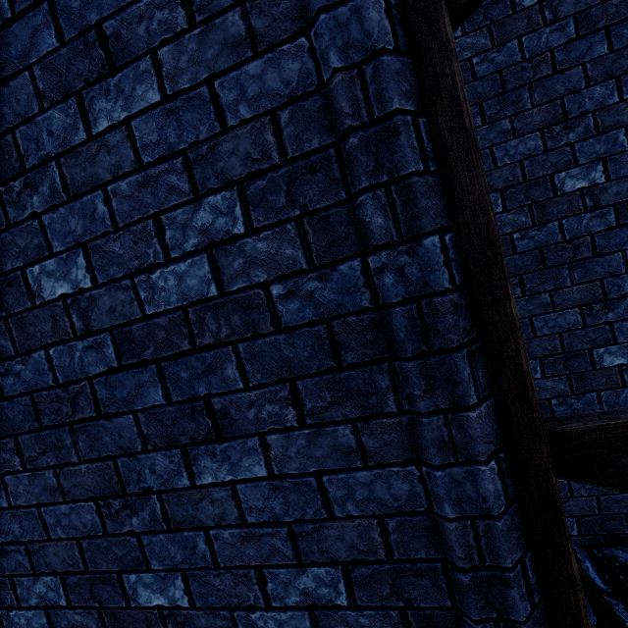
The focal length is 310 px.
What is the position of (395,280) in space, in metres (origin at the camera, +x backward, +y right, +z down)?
(-1.01, 0.26, -0.11)

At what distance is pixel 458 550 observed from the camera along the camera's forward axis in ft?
3.47

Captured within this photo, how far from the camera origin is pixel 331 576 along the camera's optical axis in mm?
1237

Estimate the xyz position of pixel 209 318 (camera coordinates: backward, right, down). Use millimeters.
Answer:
(-1233, -410, 17)

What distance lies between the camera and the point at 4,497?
163 centimetres

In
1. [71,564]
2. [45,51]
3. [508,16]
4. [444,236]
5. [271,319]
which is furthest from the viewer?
[508,16]

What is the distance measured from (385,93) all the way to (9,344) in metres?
1.94

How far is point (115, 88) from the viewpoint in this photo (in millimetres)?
1215

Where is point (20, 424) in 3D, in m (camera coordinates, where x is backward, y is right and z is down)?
(-1.55, -1.45, 0.54)

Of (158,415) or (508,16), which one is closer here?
(158,415)

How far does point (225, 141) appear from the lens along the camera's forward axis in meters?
1.14

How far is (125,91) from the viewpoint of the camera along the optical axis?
1.21m

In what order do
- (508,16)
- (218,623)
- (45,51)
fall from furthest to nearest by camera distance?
1. (508,16)
2. (218,623)
3. (45,51)

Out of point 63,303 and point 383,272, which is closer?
point 383,272

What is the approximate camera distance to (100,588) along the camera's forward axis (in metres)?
1.54

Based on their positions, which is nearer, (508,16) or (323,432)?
(323,432)

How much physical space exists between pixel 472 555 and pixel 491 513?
0.17m

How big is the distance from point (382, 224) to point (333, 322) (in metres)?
0.37

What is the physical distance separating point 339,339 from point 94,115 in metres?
1.31

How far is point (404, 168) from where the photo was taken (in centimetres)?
97

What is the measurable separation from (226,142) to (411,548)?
1.62 metres

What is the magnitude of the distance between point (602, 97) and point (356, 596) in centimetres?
370

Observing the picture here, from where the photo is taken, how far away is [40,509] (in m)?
1.58
